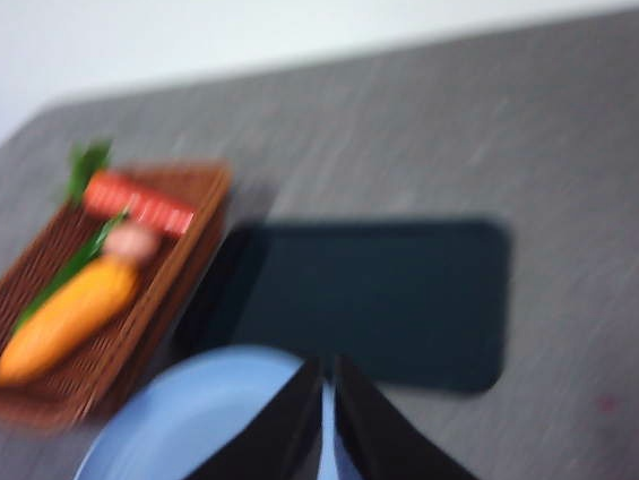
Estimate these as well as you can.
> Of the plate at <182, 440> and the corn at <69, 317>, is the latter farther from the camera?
Yes.
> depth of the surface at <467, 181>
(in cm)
It's roughly 47.3 cm from the lens.
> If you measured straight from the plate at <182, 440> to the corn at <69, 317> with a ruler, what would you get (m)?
I'd say 0.156 m.
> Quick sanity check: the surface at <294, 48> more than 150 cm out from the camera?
No.
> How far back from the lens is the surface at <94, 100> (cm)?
Somewhere near 93.4 cm.
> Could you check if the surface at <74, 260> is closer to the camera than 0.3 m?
No.
